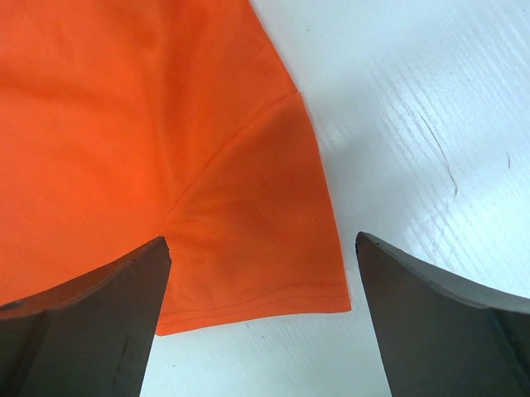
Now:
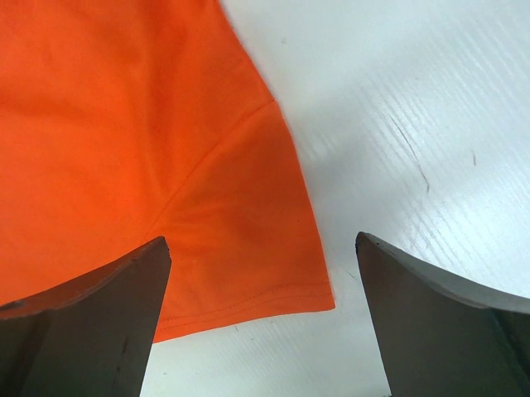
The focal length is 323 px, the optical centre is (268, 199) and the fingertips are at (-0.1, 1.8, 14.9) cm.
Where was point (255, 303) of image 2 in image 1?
[267, 300]
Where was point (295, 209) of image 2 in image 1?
[313, 207]
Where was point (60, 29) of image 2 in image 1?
[72, 10]
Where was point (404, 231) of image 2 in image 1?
[427, 235]
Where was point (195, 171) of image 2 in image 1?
[211, 163]
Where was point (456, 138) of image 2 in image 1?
[491, 139]
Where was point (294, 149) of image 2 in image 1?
[316, 143]
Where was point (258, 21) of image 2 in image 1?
[283, 5]
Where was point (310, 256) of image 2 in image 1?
[327, 256]
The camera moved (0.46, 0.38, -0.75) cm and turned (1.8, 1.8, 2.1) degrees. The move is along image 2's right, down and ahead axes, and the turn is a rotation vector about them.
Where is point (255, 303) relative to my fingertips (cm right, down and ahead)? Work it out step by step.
Same point in image 1: (267, 300)
Lens distortion: small
Corrected for the turn = (267, 300) rotated by (-1.8, -1.8, -2.1) degrees = (261, 311)
Shift in y = 311 - 303 = 8 px, too small to triangulate
Estimated depth ≈ 22.6 cm
Right of the camera = (x - centre x) · depth / focal length = (255 - 268) · 22.6 / 323 = -0.9 cm
Down from the camera = (y - centre y) · depth / focal length = (303 - 199) · 22.6 / 323 = 7.3 cm
Offset = (right, down, depth) - fingertips = (-0.9, 7.3, 22.6) - (-0.1, 1.8, 14.9) = (-0.8, 5.5, 7.7) cm
Would the fingertips close on that exact spot? no
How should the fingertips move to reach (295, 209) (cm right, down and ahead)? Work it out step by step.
Same point in image 1: (313, 207)
Lens distortion: small
Corrected for the turn = (313, 207) rotated by (-1.8, -1.8, -2.1) degrees = (303, 216)
Shift in x = 303 - 295 = 8 px, too small to triangulate
Estimated depth ≈ 20.5 cm
Right of the camera = (x - centre x) · depth / focal length = (295 - 268) · 20.5 / 323 = 1.7 cm
Down from the camera = (y - centre y) · depth / focal length = (209 - 199) · 20.5 / 323 = 0.6 cm
Offset = (right, down, depth) - fingertips = (1.7, 0.6, 20.5) - (-0.1, 1.8, 14.9) = (1.8, -1.2, 5.6) cm
Would the fingertips close on that exact spot? no
